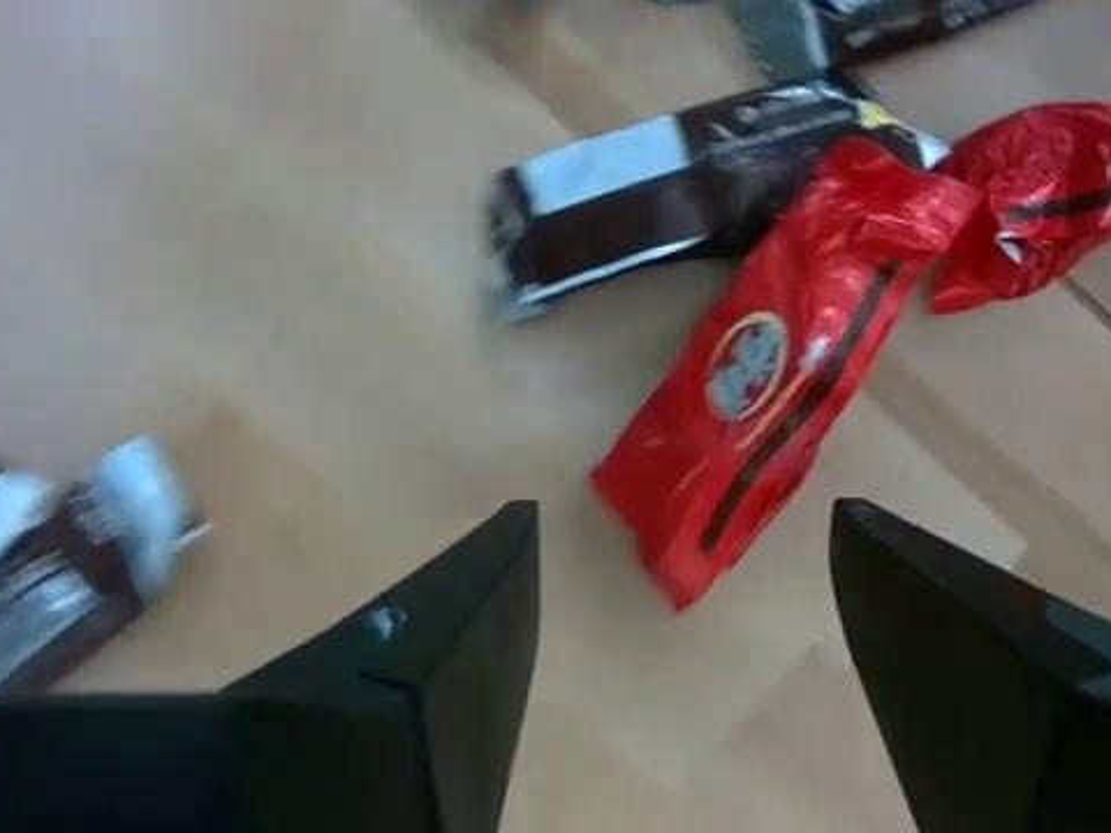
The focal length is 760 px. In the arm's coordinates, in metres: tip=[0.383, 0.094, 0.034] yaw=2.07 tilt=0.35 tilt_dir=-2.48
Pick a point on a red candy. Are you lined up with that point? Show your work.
Red candy: at (702, 470)
Going straight down, the gripper lands at: (702, 513)
Error right in the picture ≈ 0.000 m
Error up in the picture ≈ 0.008 m
Picture right, in the arm's axes = (cos(yaw), sin(yaw)) = (cos(2.07), sin(2.07)) = (-0.479, 0.878)
Picture up, in the arm's axes = (-sin(yaw), cos(yaw)) = (-0.878, -0.479)
Move = error right * picture right + error up * picture up = 0.000 * (-0.479, 0.878) + 0.008 * (-0.878, -0.479) = (-0.007, -0.004) m
New position = tip + move = (0.383, 0.094) + (-0.007, -0.004) = (0.376, 0.090) m
Distance to move = sqrt((-0.007)^2 + (-0.004)^2) = 0.008 m
Lined up (within 0.02 m)? 0.008 < 0.02, so yes
